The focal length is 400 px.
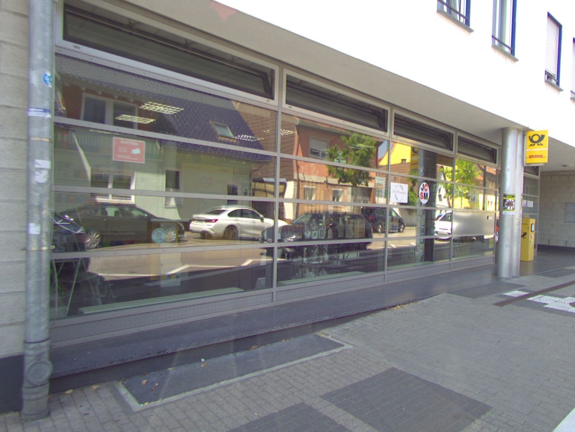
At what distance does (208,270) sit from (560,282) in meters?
7.27

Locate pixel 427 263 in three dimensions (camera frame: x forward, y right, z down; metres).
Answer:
(8.20, 2.91, 0.94)

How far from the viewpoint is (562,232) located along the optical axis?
573 inches

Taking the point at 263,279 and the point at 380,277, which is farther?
the point at 263,279

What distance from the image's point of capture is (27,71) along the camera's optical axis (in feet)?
9.33

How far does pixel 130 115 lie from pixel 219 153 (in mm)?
4821

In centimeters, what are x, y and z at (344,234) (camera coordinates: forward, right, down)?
(676, 96, 29)

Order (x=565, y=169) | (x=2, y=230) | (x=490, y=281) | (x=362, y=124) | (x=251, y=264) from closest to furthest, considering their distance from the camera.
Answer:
1. (x=2, y=230)
2. (x=251, y=264)
3. (x=362, y=124)
4. (x=490, y=281)
5. (x=565, y=169)

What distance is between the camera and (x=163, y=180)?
9.39 m

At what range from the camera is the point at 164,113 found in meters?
7.38

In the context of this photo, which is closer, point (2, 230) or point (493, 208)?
point (2, 230)

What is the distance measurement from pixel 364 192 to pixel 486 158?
4422mm

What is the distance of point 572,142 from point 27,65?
11.3 meters

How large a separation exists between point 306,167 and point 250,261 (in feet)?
5.47

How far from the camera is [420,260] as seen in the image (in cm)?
873

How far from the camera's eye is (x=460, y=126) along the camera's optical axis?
8383 millimetres

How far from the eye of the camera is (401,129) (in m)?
7.79

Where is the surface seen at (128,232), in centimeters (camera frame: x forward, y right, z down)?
(846, -320, 31)

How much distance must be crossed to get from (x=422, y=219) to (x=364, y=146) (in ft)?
7.81

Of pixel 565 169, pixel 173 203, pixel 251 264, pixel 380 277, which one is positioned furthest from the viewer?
pixel 565 169

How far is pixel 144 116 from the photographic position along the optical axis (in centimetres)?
767

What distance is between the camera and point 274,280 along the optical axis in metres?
7.63

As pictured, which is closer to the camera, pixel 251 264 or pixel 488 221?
pixel 251 264
